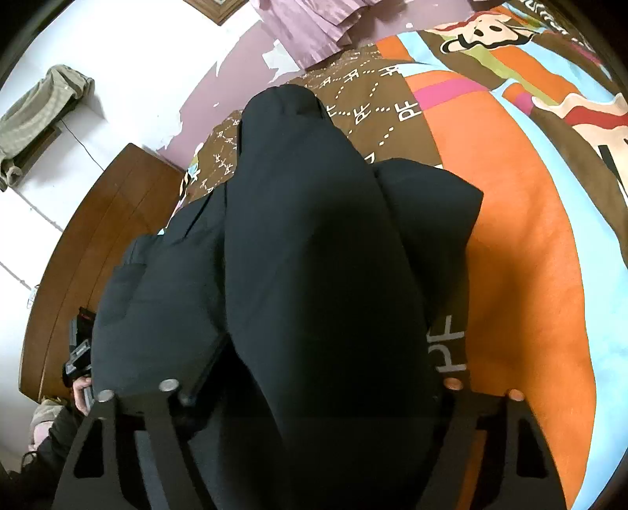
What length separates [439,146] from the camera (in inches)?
5.58

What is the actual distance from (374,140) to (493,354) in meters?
0.200

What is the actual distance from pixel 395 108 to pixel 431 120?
0.177 ft

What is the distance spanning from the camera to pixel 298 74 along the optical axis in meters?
0.759

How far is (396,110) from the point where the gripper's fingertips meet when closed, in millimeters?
224

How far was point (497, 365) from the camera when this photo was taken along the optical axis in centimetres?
7.8

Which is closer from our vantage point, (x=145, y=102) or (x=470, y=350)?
(x=470, y=350)

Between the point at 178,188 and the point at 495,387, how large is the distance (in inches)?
61.73

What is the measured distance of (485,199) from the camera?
4.31 inches

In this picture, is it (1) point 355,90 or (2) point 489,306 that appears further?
(1) point 355,90

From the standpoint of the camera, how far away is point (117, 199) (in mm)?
935

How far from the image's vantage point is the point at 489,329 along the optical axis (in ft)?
0.288

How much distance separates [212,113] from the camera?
958mm

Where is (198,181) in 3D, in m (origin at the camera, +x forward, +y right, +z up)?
(0.752, -0.397, 0.328)

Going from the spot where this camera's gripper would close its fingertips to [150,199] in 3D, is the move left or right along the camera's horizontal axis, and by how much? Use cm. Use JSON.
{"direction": "left", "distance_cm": 89.2}

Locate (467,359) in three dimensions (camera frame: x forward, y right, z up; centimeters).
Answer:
(8.8, 7.3, -4.0)

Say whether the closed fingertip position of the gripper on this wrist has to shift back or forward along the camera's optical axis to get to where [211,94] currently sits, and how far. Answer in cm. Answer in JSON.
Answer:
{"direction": "forward", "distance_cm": 72.4}

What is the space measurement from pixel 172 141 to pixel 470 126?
1523 millimetres

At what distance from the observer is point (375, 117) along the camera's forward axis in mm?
209

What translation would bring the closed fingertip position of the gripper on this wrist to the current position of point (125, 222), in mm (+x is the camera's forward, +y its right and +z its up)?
(837, -958, 302)

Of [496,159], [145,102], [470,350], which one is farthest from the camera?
[145,102]

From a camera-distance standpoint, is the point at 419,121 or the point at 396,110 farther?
the point at 396,110

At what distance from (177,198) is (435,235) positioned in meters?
1.468

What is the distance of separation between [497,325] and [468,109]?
6.83 inches

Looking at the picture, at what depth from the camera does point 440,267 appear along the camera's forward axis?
11.0 centimetres

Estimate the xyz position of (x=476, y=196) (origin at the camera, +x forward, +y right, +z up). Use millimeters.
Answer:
(111, 98, 45)

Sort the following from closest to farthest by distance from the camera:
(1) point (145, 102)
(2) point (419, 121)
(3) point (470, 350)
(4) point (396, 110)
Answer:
(3) point (470, 350)
(2) point (419, 121)
(4) point (396, 110)
(1) point (145, 102)
